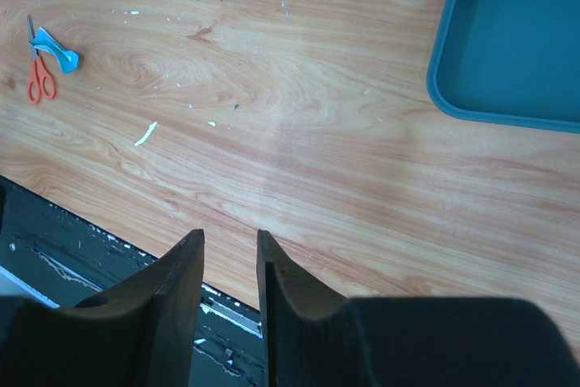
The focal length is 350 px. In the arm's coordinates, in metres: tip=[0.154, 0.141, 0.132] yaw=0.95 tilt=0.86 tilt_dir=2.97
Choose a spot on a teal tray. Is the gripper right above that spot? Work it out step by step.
Teal tray: pixel (508, 66)
Spot straight below the gripper: (308, 201)
Offset right in the picture ≈ 0.114 m
Offset up in the picture ≈ 0.085 m
Picture right, in the arm's axes = (cos(yaw), sin(yaw)) = (cos(0.95), sin(0.95)) = (0.582, 0.813)
Picture up, in the arm's axes = (-sin(yaw), cos(yaw)) = (-0.813, 0.582)
Move = offset right × picture right + offset up × picture up = 0.114 × (0.582, 0.813) + 0.085 × (-0.813, 0.582) = (-0.003, 0.142) m
Target = tip + move = (0.154, 0.141) + (-0.003, 0.142) = (0.151, 0.283) m
Length of the move = √((-0.003)² + 0.142²) = 0.142 m
Lined up (within 0.02 m)? 0.142 ≥ 0.02, so no
